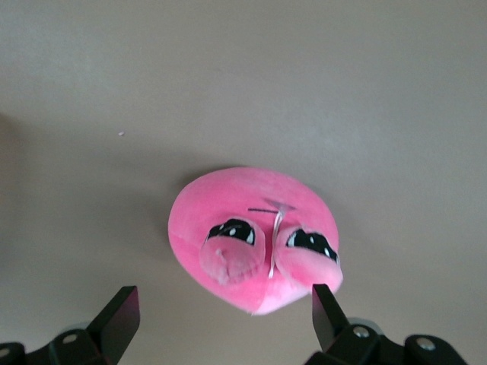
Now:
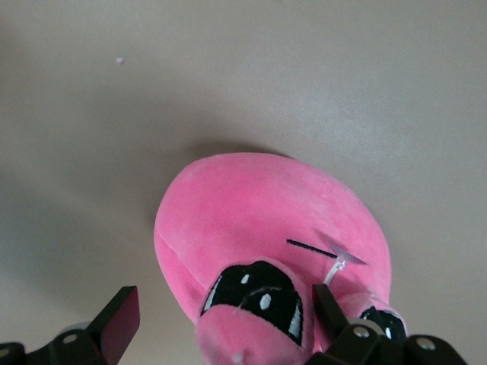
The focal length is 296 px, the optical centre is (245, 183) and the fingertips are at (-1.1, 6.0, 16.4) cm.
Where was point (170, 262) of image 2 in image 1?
[181, 247]
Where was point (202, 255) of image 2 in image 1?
[199, 231]
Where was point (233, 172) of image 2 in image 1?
[209, 181]
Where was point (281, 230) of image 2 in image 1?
[244, 204]
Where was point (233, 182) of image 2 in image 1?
[210, 186]
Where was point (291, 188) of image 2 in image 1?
[246, 181]
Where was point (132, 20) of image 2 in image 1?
[123, 105]
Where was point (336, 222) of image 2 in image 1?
[280, 194]
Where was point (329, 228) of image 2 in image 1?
[275, 198]
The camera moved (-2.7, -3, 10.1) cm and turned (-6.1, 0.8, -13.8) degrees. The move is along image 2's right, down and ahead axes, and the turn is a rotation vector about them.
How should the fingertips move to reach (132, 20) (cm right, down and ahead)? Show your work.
Match in image 1: (123, 105)
Lens distortion: small
Corrected for the turn = (123, 105) rotated by (6.1, -0.8, 13.8) degrees = (140, 41)
Shift in y = 41 − 20 = 21 px
Pixels from centre = 41 − 183 = -142 px
Depth = (focal length × move down − pixels from centre × move ahead) / shift = (296 × (-3) − (-142) × 10.1) / 21 = (-888 − (-1434.2)) / 21 = 546.2 / 21 = 26.0 cm
Right of the camera ≈ -10.1 cm
Down from the camera ≈ -14.6 cm
From the fingertips = (right, down, depth) − fingertips = (-10.1, -14.6, 26.0) − (-1.1, 6.0, 16.4) = (-9.0, -20.6, 9.6) cm
Between the fingers? no
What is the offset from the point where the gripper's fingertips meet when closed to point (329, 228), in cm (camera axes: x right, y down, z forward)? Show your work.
Match in image 1: (275, 198)
Lens distortion: small
Corrected for the turn = (275, 198) rotated by (6.1, -0.8, 13.8) degrees = (270, 173)
Shift in x = 270 − 329 = -59 px
Pixels from centre = 270 − 245 = 25 px
Depth = (focal length × move right − pixels from centre × move ahead) / shift = (296 × (-2.7) − 25 × 10.1) / (-59) = (-799.2 − 252.5) / (-59) = -1051.7 / (-59) = 17.8 cm
Right of the camera = (x − centre x) × depth / focal length = (329 − 245) × 17.8 / 296 = 5.1 cm
Down from the camera = (y − centre y) × depth / focal length = (228 − 183) × 17.8 / 296 = 2.7 cm
From the fingertips = (right, down, depth) − fingertips = (5.1, 2.7, 17.8) − (-1.1, 6.0, 16.4) = (6.2, -3.3, 1.4) cm
Between the fingers? no
